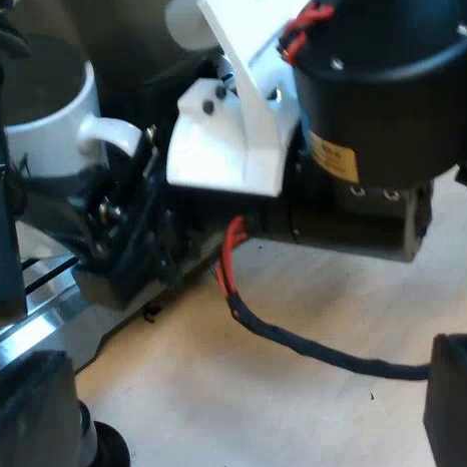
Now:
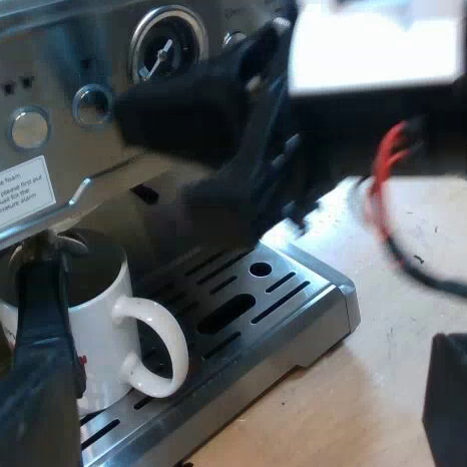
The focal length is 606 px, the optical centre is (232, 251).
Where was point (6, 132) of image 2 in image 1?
out of view
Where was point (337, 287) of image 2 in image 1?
hidden
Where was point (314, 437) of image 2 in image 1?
[293, 281]
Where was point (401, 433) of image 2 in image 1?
[386, 278]
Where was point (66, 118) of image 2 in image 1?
out of view
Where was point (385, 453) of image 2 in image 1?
[368, 298]
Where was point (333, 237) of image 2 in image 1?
hidden
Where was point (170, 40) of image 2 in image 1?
out of view
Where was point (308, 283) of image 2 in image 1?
hidden
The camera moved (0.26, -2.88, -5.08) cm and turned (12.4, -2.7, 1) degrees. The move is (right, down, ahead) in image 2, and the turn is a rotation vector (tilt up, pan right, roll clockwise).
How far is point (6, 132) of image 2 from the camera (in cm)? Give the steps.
In image 1: out of view, so can't triangulate
Estimated depth ≈ 23.8 cm
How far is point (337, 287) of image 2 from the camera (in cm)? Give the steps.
In image 1: hidden, so can't triangulate
Estimated depth ≈ 49.1 cm
